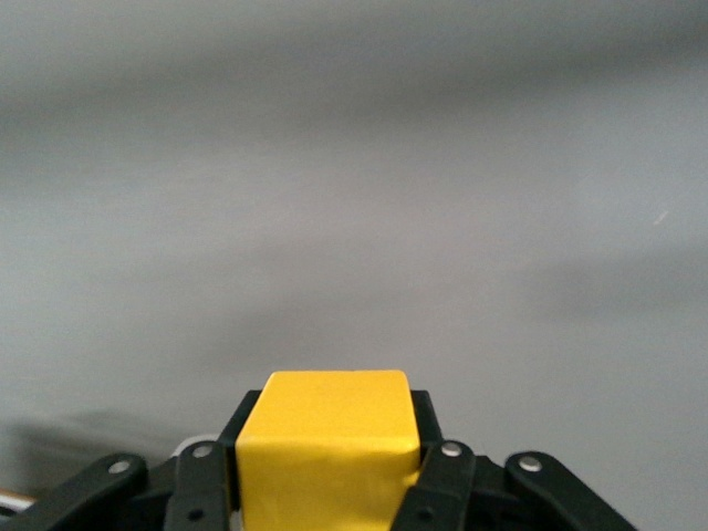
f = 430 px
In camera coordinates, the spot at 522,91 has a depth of 13.9 in.
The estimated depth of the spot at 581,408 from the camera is 16.8 in.
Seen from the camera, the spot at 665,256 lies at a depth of 14.7 in.
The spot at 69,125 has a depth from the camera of 16.5 in.
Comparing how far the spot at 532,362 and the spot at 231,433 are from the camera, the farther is the spot at 532,362.
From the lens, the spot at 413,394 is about 6.1 in away.
